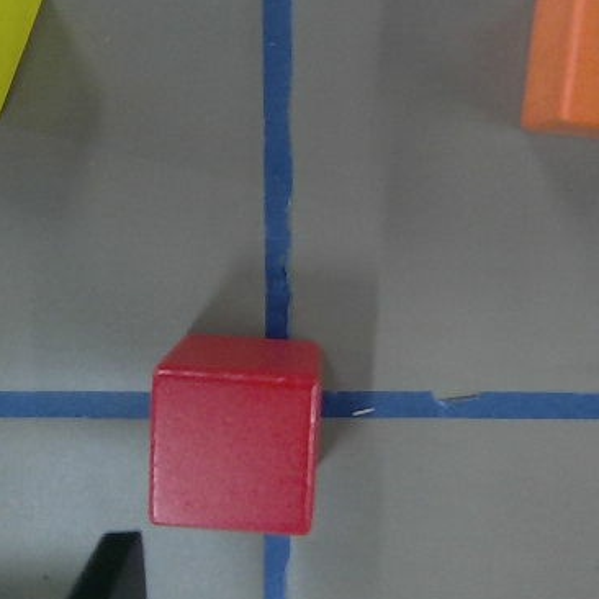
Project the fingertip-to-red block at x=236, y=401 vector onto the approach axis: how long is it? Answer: 2.5in
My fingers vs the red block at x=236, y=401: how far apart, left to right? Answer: left: 1.4in
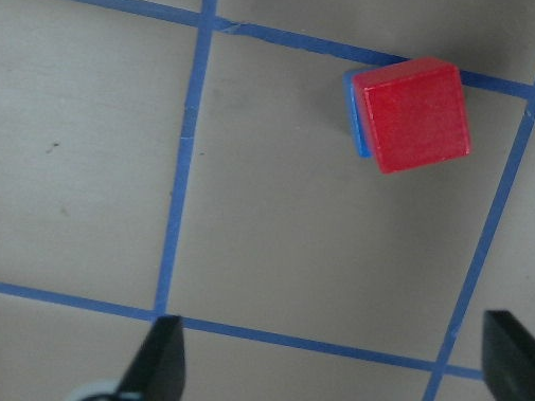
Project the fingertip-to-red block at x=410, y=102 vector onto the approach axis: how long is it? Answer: 4.1in
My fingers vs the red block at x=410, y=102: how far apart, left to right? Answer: right: 1.9in
